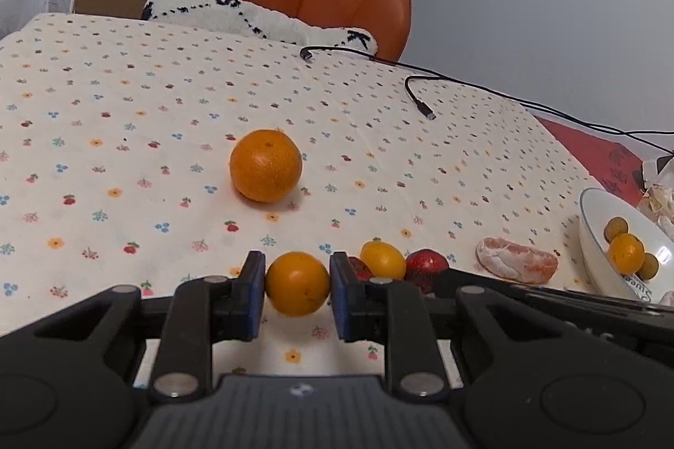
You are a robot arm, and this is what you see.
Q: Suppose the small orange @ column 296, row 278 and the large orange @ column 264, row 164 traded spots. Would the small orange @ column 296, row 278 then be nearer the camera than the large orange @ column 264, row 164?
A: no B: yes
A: A
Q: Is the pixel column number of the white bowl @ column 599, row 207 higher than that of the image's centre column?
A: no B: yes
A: B
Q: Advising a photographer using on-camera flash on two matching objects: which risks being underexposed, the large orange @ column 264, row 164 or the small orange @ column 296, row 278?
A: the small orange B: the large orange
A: B
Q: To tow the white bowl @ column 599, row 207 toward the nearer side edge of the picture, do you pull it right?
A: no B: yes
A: B
